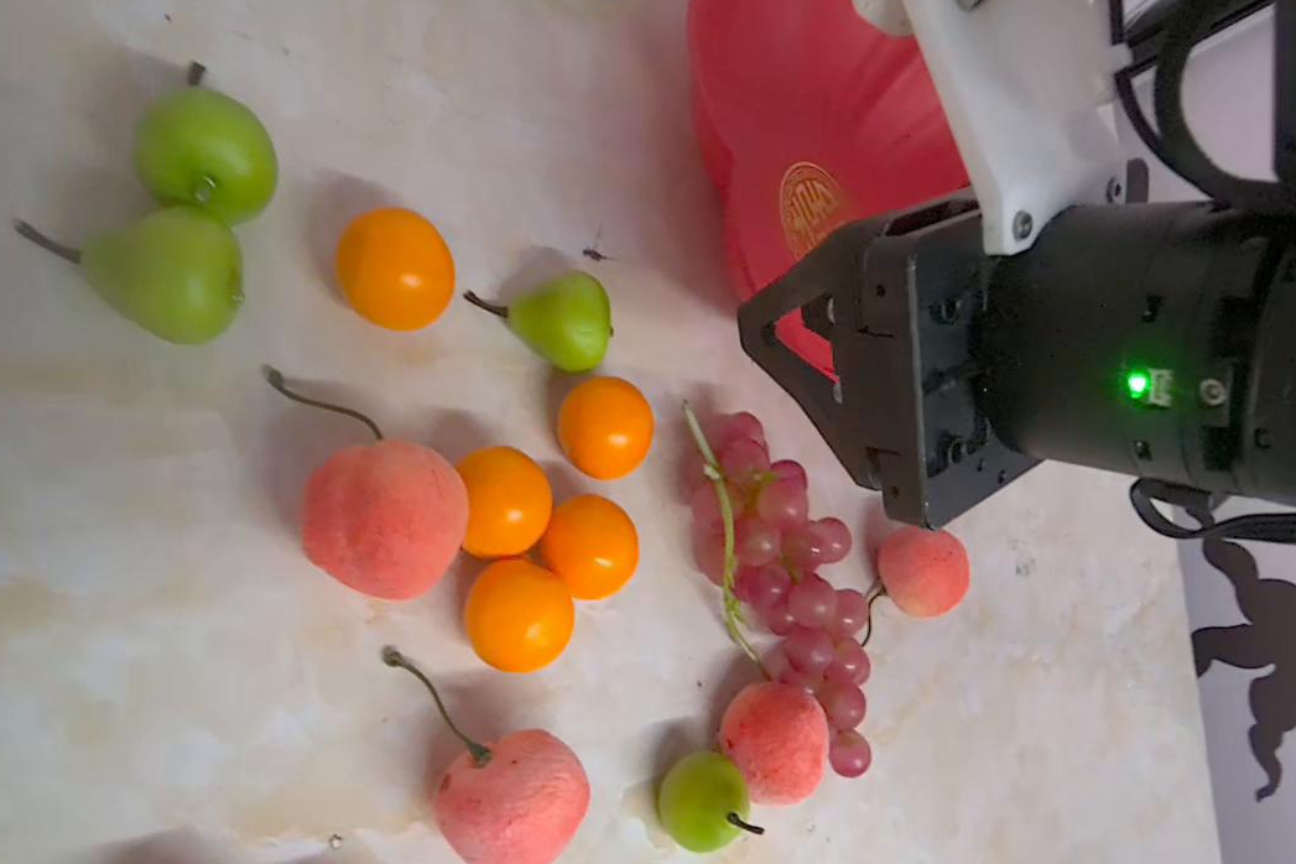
(1) What distance is the fruit bowl located at (825, 139) from the camera at?
Solution: I'd estimate 42.3 cm.
(2) Depth estimate for the peach located at (775, 727), please.
Solution: Estimated at 30.2 cm.
(3) Give your best guess for how wide the peach located at (775, 727) is.
Solution: It measures about 3.9 cm.
(4) How far is the peach located at (775, 727) away from the fruit bowl located at (825, 139)?
Solution: Straight line: 28.4 cm.
